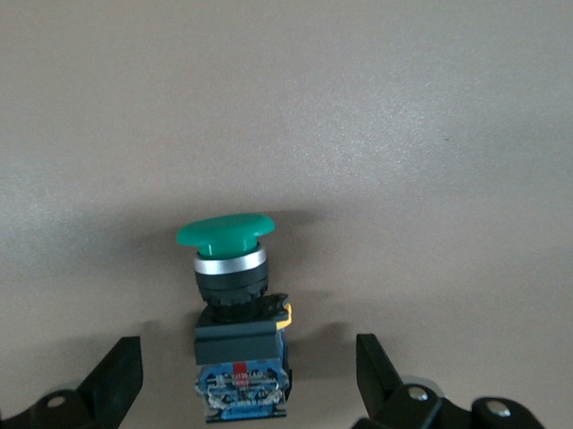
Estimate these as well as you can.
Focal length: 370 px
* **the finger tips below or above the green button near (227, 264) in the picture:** below
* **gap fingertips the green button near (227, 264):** 4 centimeters
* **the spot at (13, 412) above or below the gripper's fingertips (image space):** below
